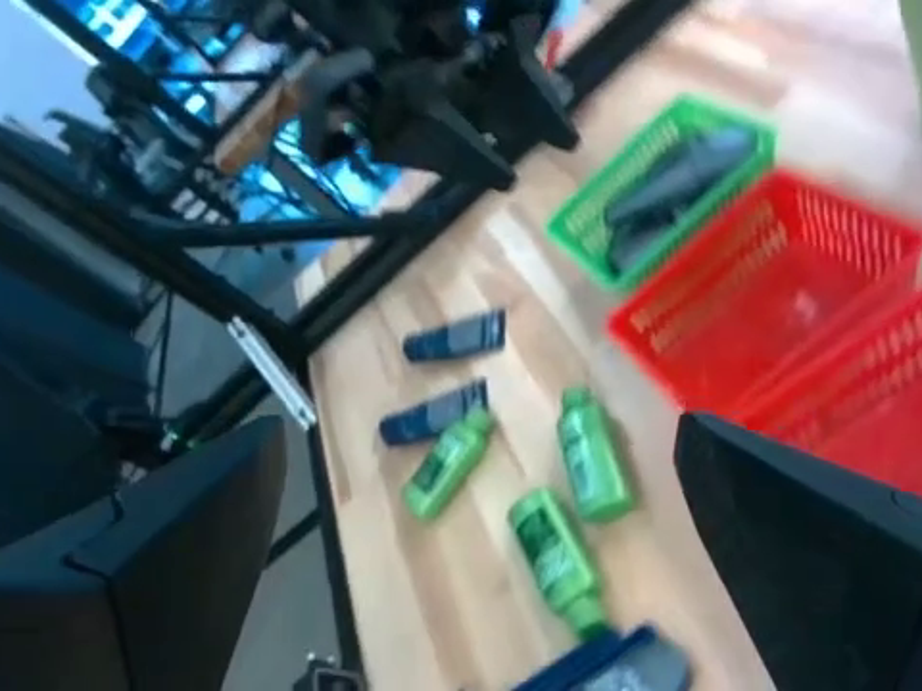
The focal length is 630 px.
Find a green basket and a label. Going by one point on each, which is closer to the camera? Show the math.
Green basket: at (579, 231), depth ≈ 52.3 cm
Label: at (548, 557), depth ≈ 39.8 cm
Comparison: 39.8 < 52.3
Answer: label
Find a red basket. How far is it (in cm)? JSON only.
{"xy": [800, 260], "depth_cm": 41.6}
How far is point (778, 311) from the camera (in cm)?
40.9
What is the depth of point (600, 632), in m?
0.370
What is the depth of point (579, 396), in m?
0.452
